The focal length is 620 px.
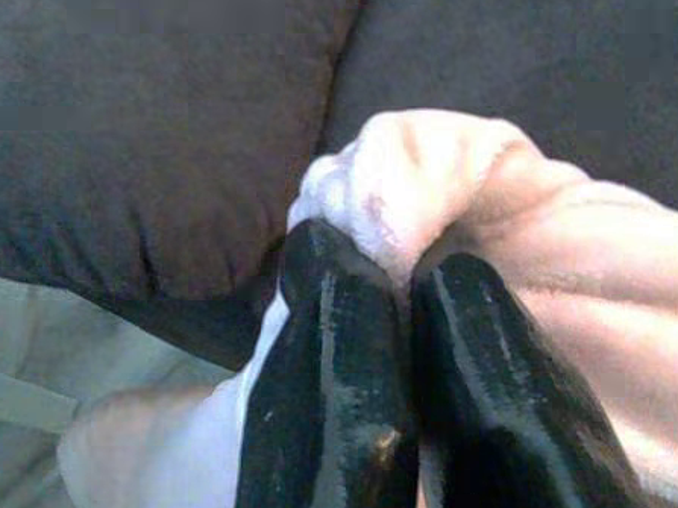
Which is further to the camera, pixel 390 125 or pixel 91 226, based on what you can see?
pixel 91 226

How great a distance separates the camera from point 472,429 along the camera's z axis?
61mm

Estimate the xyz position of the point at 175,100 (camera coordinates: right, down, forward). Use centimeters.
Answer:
(-7.1, -6.6, 26.0)

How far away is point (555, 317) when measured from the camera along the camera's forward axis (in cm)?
9.8

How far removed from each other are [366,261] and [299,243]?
0.012 metres

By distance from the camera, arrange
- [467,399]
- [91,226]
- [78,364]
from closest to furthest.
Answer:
[467,399] → [91,226] → [78,364]

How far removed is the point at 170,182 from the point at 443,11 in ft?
0.640

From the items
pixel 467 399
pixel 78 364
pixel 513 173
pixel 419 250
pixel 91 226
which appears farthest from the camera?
pixel 78 364

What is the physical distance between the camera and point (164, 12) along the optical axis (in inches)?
10.65

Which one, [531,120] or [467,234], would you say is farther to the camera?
[531,120]

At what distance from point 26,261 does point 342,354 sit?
0.752 feet

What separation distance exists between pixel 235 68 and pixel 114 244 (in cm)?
9.8

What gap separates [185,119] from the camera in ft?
0.854

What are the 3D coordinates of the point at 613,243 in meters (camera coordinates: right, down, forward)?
(0.046, -0.002, 0.103)

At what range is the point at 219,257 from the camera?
0.873ft

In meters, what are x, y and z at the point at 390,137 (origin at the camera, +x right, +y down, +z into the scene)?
(0.008, -0.018, 0.095)

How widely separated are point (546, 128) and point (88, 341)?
0.819 m

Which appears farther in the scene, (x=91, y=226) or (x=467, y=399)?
(x=91, y=226)

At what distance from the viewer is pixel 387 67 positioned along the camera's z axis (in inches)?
13.52

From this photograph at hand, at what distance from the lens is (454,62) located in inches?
12.85

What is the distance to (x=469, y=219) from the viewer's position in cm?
10.1

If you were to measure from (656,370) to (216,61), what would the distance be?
23.4cm

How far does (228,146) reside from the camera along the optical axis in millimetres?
268
